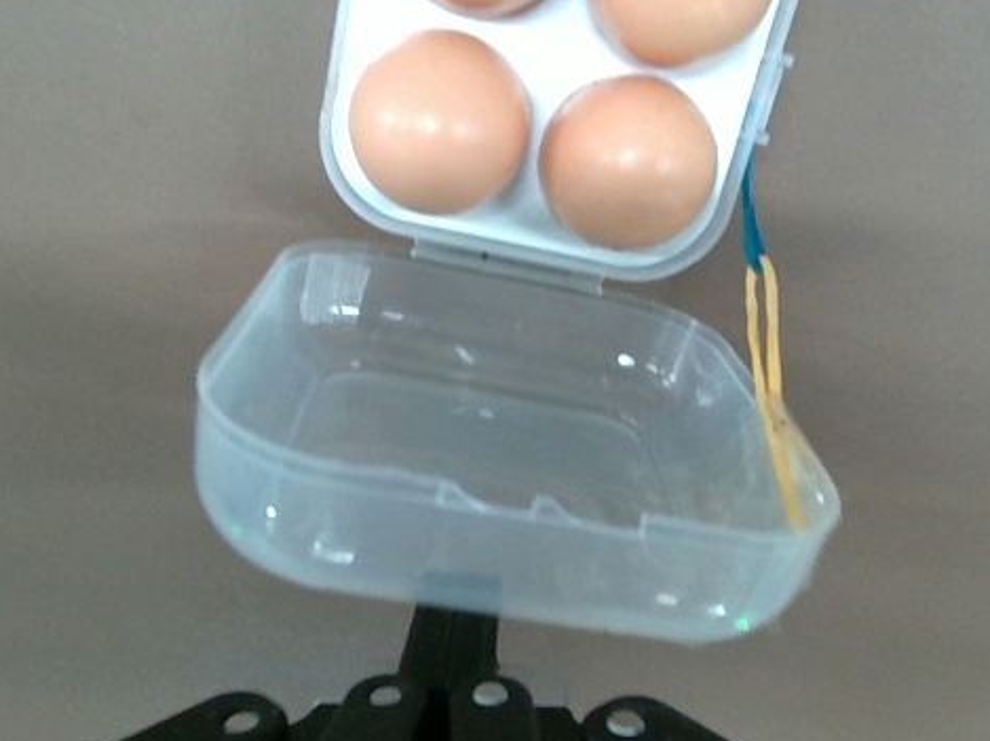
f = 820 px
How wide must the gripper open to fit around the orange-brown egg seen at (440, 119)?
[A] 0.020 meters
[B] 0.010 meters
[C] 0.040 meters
[C]
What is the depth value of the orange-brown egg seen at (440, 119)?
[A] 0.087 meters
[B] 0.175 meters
[B]
